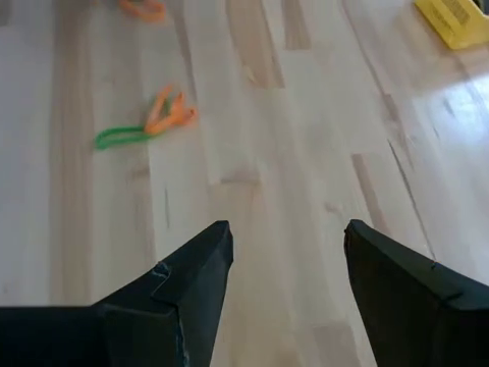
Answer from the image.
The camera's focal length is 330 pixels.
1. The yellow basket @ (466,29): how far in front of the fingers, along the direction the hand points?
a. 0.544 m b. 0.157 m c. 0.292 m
c.
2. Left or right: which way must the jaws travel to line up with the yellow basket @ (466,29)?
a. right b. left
a.
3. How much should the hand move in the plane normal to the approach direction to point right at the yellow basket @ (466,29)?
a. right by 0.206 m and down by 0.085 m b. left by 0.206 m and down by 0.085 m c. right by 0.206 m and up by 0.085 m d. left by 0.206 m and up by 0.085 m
c.
